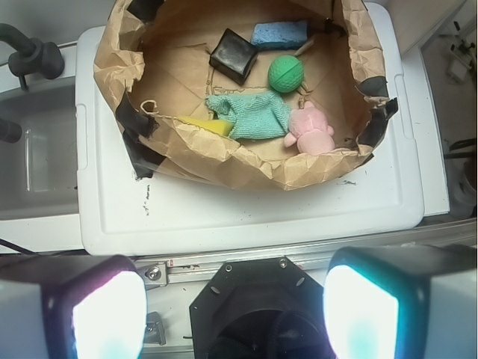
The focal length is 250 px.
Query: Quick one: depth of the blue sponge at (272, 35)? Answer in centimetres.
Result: About 29.8 centimetres
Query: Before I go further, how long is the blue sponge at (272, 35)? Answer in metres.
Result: About 0.070 metres
